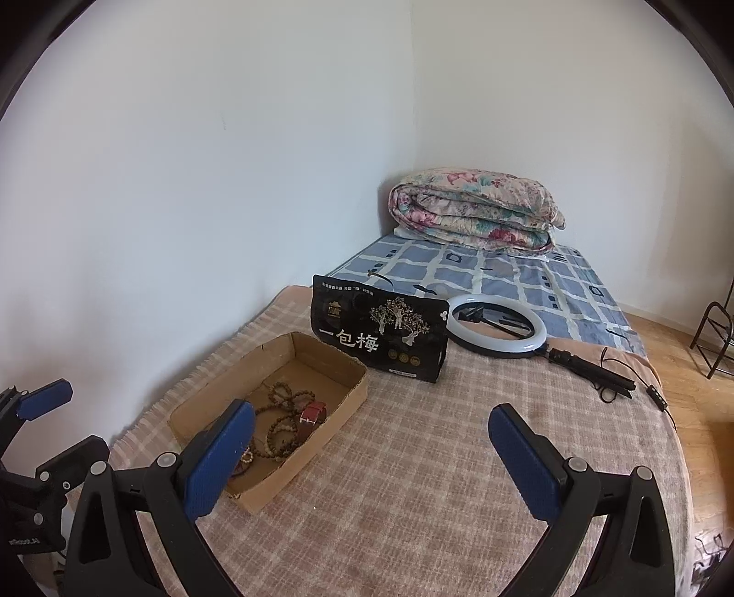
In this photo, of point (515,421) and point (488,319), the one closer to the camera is point (515,421).
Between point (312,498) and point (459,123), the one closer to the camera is point (312,498).
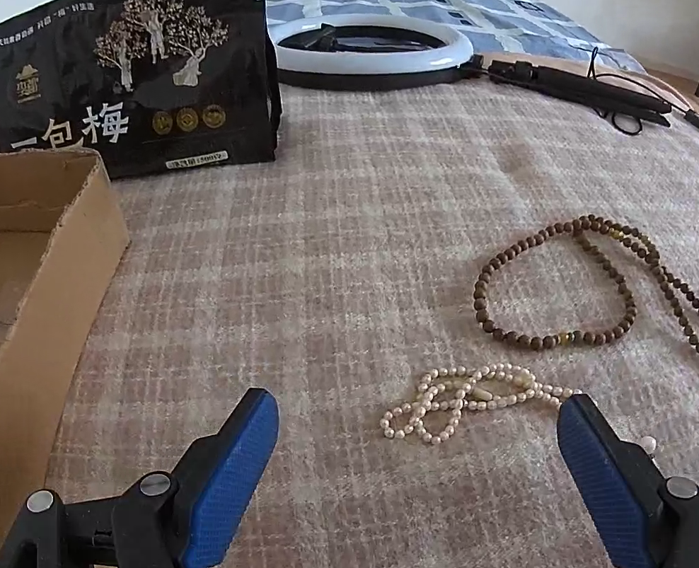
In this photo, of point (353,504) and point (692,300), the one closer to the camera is point (353,504).
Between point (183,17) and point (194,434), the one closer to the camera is point (194,434).
